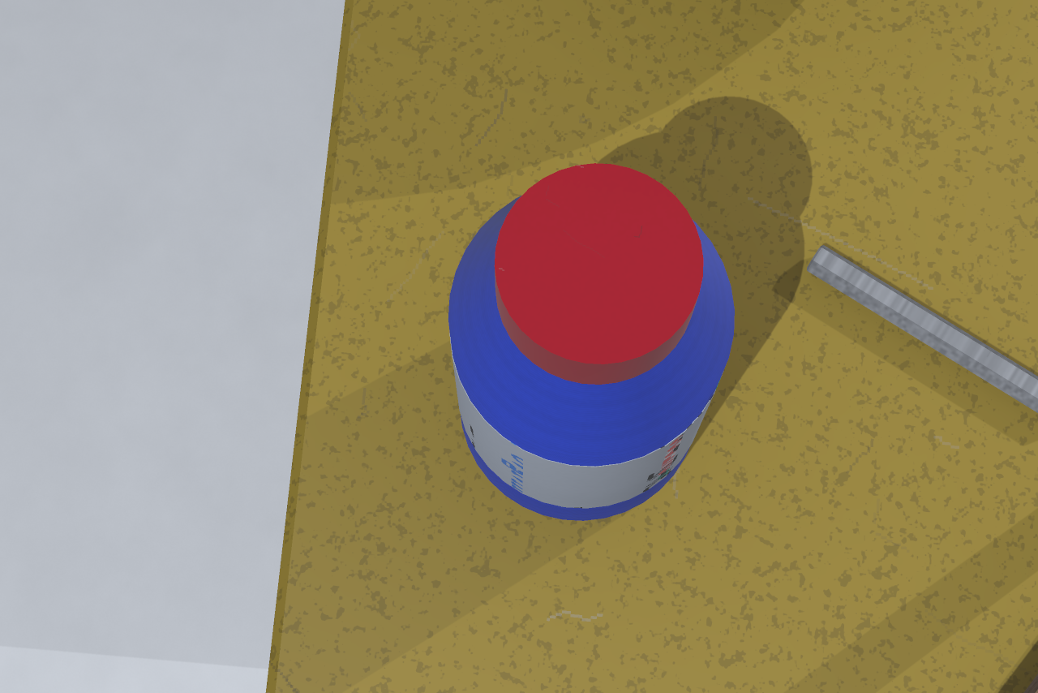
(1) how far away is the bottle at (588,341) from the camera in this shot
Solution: 28.0 cm.
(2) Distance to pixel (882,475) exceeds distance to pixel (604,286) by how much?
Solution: 8.9 cm.
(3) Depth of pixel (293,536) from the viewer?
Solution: 36.8 cm.
